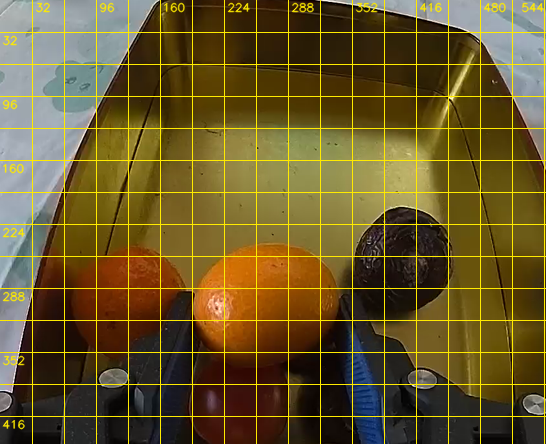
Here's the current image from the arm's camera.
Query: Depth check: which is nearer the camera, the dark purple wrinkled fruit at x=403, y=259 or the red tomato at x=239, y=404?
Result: The red tomato is the nearer one.
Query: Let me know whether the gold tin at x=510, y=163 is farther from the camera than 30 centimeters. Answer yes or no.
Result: No.
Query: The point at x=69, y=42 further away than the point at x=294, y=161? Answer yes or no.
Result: Yes.
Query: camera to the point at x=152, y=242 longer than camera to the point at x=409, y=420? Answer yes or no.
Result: Yes.
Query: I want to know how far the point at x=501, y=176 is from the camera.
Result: 16.5 centimeters from the camera.
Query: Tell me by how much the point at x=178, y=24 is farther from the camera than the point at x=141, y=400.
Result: The point at x=178, y=24 sits 11.5 centimeters further back.
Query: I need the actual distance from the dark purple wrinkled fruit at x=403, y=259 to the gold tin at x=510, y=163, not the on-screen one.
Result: It comes to 7.5 centimeters.
